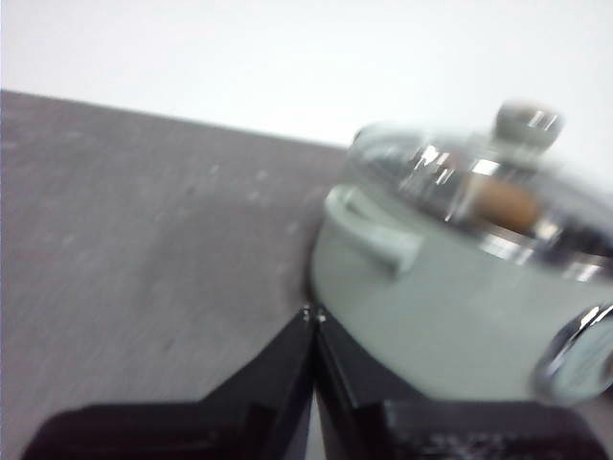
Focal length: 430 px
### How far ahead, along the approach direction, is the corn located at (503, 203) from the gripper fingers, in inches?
10.0 in more.

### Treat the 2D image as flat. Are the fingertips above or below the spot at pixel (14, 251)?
The fingertips appear below the spot at pixel (14, 251) in the 2D image.

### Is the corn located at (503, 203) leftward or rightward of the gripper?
Hmm, right.

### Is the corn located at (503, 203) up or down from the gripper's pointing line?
It's down in the gripper's frame.

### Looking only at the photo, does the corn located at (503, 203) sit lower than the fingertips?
No.

